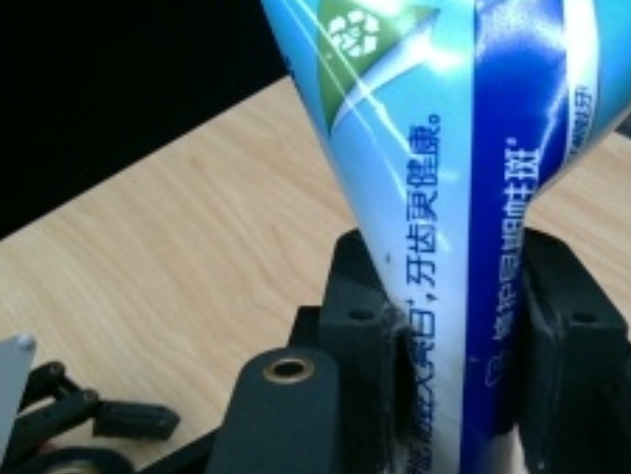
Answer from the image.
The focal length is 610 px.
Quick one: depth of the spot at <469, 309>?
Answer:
About 0.079 metres.
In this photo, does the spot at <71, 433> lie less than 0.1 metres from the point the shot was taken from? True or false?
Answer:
False.
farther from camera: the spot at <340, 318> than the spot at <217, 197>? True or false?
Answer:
False.
